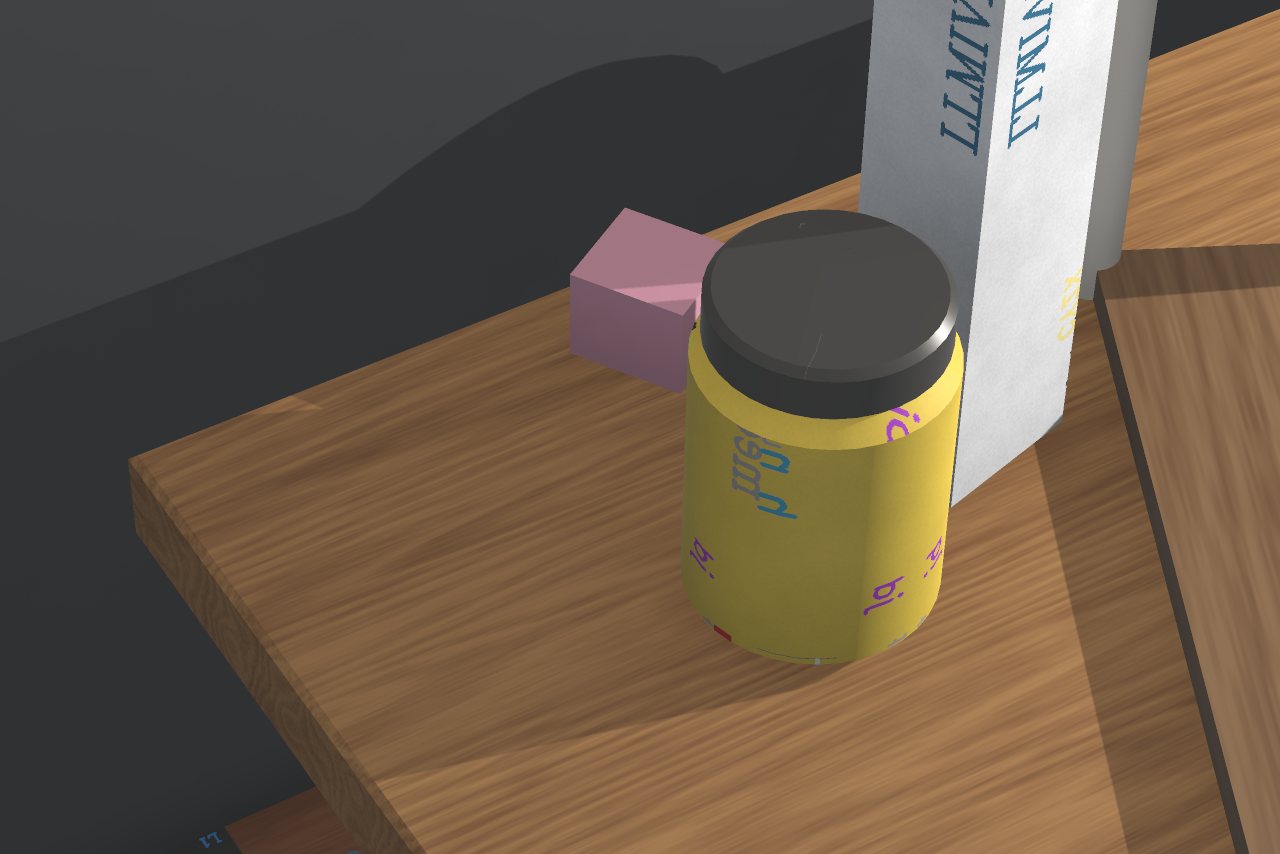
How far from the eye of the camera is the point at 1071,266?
2.881ft

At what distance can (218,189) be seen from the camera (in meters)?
1.37

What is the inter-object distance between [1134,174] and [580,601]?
21.9cm

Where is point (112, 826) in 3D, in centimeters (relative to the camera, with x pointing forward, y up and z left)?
(156.3, -17.1, 22.6)

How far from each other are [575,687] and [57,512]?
613mm

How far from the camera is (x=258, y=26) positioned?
4.352ft

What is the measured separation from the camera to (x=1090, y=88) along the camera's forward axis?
0.84m

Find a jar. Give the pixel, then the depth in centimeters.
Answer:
(820, 436), 80.2 centimeters

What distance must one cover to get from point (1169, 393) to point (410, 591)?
197 millimetres

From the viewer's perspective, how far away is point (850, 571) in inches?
32.68

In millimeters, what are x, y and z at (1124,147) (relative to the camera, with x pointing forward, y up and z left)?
(918, 70, -122)

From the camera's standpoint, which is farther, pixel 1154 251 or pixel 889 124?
pixel 1154 251

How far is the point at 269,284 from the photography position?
1.41 m

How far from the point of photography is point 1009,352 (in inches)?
34.51

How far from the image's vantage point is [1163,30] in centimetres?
161.4

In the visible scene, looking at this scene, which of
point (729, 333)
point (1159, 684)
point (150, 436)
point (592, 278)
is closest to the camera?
point (729, 333)

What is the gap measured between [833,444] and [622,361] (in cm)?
13.5

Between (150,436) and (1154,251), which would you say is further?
(150,436)
